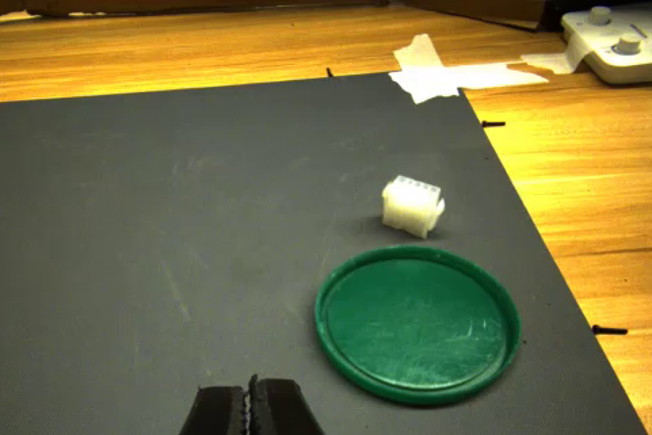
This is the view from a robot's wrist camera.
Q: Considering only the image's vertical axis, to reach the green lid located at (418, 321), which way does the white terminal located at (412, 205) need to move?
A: Down.
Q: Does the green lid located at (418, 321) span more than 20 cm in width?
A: No.
